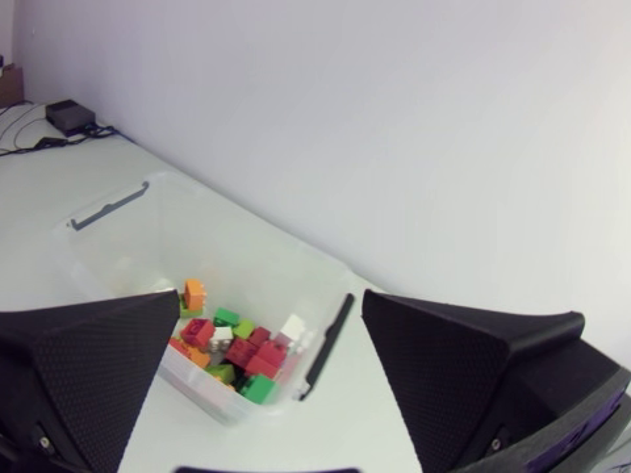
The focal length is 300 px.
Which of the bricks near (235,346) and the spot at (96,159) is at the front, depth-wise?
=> The bricks near (235,346)
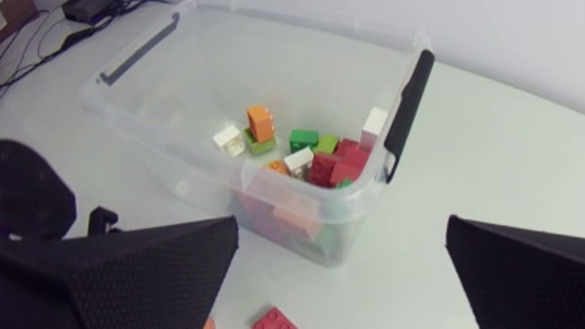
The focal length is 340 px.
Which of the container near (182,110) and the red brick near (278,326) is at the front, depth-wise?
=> The red brick
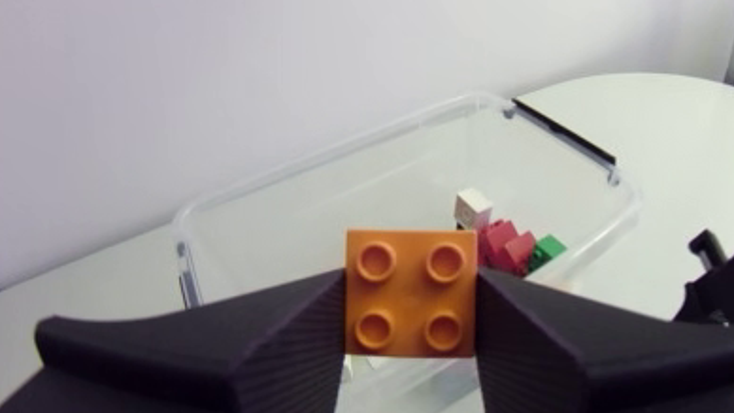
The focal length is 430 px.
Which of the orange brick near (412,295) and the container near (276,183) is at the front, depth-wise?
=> The orange brick
